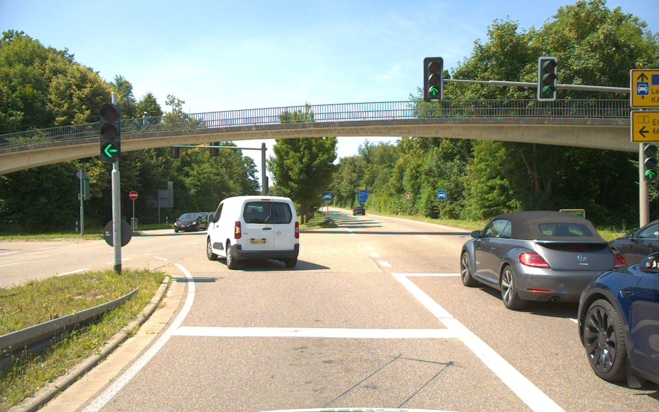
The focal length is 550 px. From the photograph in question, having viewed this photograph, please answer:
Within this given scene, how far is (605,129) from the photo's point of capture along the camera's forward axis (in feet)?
96.5

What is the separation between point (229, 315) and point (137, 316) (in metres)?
1.24

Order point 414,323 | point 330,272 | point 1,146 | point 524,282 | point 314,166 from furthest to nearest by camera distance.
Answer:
point 1,146 > point 314,166 > point 330,272 > point 524,282 > point 414,323

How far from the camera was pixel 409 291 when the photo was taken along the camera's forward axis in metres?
10.4

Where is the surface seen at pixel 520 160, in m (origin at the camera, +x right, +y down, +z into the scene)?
(12.88, -2.77, 38.47)

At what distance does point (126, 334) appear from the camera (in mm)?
6478

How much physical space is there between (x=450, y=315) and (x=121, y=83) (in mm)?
71659

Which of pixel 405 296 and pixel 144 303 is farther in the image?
pixel 405 296

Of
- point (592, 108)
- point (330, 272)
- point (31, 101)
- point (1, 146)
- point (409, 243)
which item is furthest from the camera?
point (31, 101)

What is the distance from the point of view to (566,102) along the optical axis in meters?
33.4

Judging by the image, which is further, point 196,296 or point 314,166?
point 314,166

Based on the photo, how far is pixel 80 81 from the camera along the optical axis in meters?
54.5

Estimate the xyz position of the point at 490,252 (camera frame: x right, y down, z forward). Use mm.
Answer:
(2740, 833, 9760)

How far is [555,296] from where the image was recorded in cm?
792

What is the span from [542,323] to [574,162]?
40.0 meters

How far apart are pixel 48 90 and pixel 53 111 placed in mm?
3150

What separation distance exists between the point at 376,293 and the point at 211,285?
3340mm

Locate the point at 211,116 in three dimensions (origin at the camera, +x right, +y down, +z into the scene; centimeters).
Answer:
(-777, -514, 3485)

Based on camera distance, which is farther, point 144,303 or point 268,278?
point 268,278

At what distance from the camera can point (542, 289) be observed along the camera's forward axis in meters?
7.99

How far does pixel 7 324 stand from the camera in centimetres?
644

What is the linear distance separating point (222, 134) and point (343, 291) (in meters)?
26.9

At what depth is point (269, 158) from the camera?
43762mm
